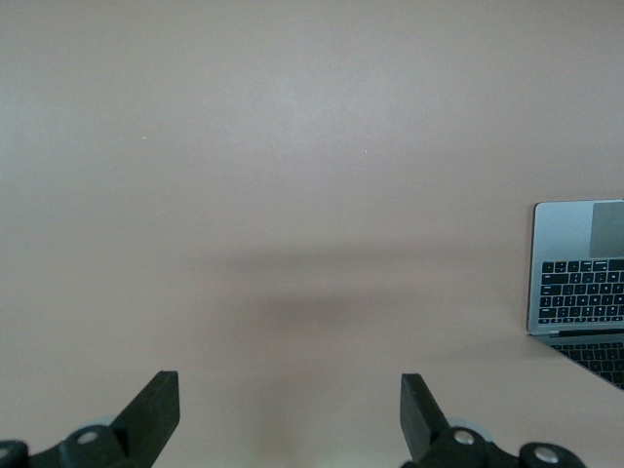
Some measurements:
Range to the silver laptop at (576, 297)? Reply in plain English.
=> 58.2 cm, roughly.
